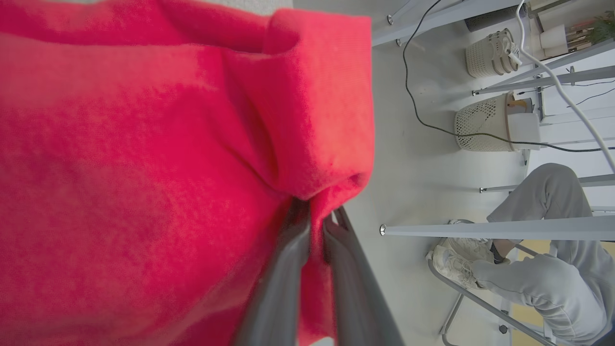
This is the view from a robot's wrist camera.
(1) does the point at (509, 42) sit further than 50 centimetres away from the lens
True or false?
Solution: true
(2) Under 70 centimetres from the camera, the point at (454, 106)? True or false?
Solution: false
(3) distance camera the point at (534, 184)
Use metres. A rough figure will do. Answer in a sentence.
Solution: From the lens, the point at (534, 184) is about 0.70 metres away.
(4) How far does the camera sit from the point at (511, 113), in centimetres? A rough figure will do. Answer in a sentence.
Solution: In camera coordinates, the point at (511, 113) has a depth of 96 centimetres.
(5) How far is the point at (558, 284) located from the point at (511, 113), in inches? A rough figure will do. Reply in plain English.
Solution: Straight-line distance, the point at (558, 284) to the point at (511, 113): 29 inches.
